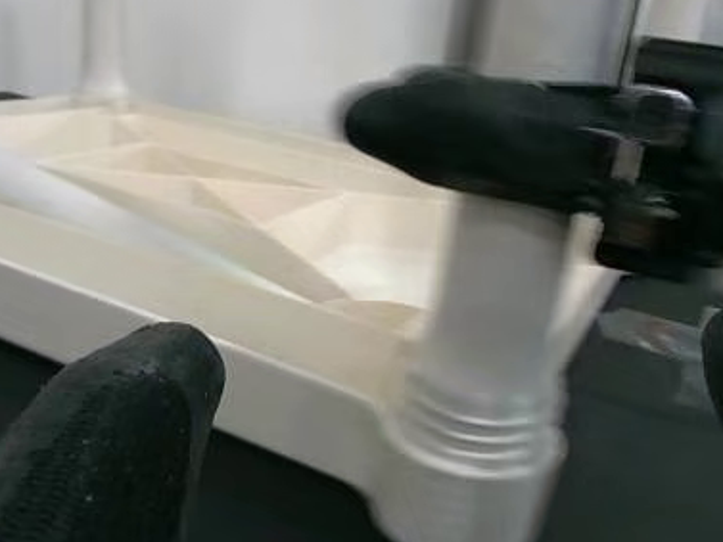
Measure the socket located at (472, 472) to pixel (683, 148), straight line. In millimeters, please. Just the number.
98
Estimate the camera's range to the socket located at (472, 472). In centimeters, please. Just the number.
20.6
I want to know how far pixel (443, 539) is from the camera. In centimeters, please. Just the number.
21.6
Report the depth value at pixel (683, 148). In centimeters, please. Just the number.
16.4
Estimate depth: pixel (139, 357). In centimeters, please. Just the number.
8.4
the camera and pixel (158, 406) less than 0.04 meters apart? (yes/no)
No.
